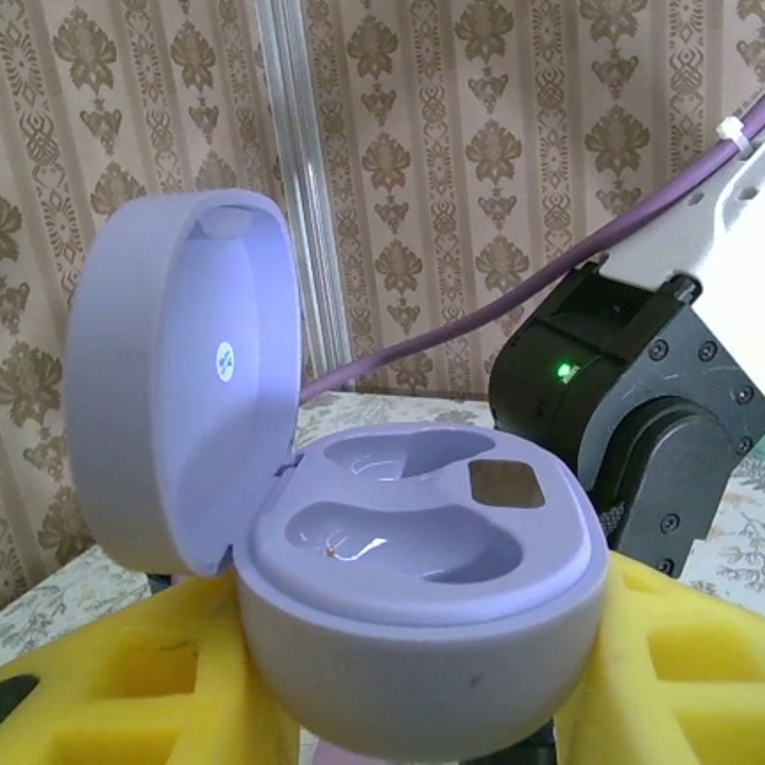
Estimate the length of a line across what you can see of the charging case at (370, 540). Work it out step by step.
Real size ≈ 5.8 cm
Opposite edges: (81, 279), (556, 707)
Size in the image = √((556 - 81)² + (707 - 279)²) = 639 px
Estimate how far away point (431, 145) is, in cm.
83.2
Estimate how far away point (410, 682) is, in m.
0.057
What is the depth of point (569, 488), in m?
0.081
